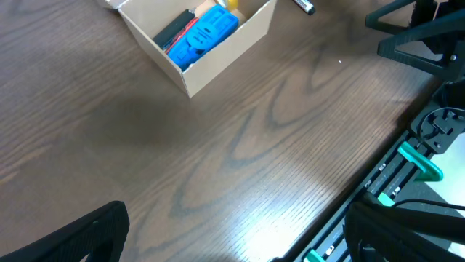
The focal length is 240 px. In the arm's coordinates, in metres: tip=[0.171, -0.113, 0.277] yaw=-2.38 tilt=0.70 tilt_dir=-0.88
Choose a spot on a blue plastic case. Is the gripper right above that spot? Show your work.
Blue plastic case: at (216, 25)
Where the gripper would land: (223, 196)
Offset right in the picture ≈ -0.018 m
Offset up in the picture ≈ 0.290 m
Picture right, in the arm's axes = (cos(yaw), sin(yaw)) = (cos(-2.38), sin(-2.38)) = (-0.724, -0.690)
Picture up, in the arm's axes = (-sin(yaw), cos(yaw)) = (0.690, -0.724)
Move = offset right · picture right + offset up · picture up = -0.018 · (-0.724, -0.690) + 0.290 · (0.690, -0.724) = (0.213, -0.198) m
Target = tip + move = (0.171, -0.113) + (0.213, -0.198) = (0.384, -0.311) m
Distance to move = √(0.213² + (-0.198)²) = 0.291 m
Lined up (within 0.02 m)? 0.291 ≥ 0.02, so no
